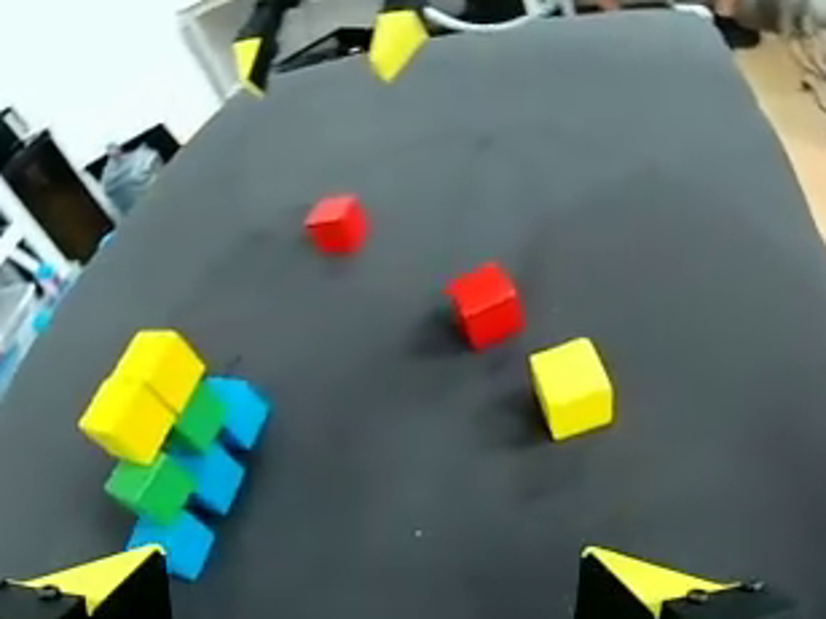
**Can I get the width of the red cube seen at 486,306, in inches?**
1.4 inches

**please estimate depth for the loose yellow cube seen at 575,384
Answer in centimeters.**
23.9 centimeters

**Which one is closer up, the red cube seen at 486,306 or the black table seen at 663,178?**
The red cube

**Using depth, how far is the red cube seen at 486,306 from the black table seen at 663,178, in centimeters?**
18.5 centimeters

